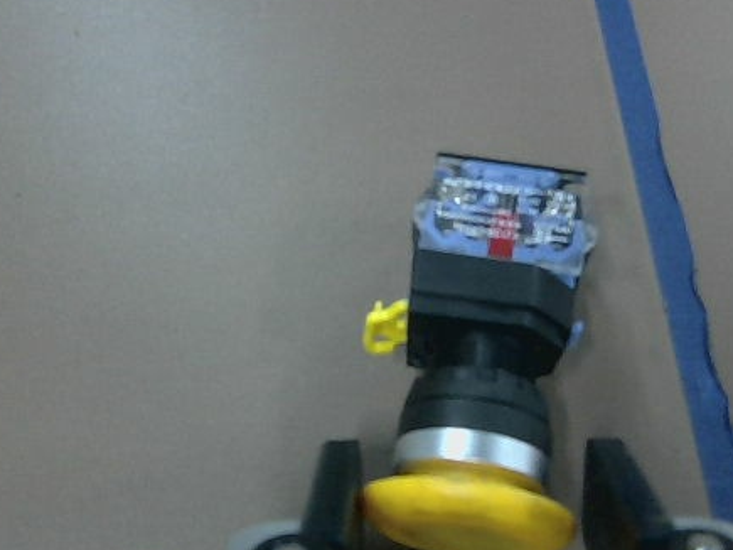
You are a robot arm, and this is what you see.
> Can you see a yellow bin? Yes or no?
No.
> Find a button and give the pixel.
(491, 318)
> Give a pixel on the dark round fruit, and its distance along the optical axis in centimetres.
Not in frame.
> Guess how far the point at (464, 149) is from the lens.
About 20.1cm.
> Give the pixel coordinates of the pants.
No pants visible.
